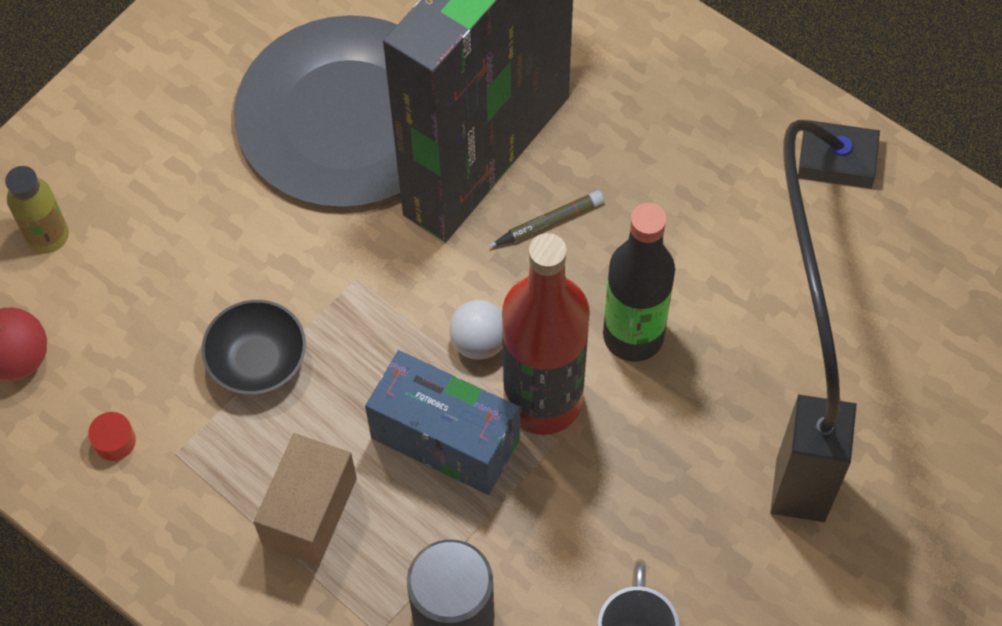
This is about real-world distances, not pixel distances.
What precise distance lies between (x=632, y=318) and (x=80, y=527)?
545 millimetres

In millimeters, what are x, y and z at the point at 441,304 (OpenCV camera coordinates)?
(-59, -9, 1821)

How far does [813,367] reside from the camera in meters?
1.79

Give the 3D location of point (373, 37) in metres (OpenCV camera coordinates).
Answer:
(-0.133, -0.287, 1.945)

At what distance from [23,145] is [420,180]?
0.44 m

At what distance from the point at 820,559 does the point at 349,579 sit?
1.414ft

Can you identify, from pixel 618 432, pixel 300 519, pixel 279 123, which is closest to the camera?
pixel 300 519

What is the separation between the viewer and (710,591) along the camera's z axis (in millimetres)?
1690

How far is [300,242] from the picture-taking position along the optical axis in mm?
1852

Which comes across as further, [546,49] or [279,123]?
[279,123]

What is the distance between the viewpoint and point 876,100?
8.933 ft

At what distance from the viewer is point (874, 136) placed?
1870mm

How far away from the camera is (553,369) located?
162.5 centimetres

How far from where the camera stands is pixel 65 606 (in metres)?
2.40

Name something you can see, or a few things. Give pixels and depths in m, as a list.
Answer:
- bottle [639,288]: 1.660 m
- plate [322,113]: 1.914 m

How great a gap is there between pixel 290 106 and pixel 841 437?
26.94 inches

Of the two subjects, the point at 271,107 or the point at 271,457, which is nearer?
the point at 271,457

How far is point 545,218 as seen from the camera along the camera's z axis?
6.056ft
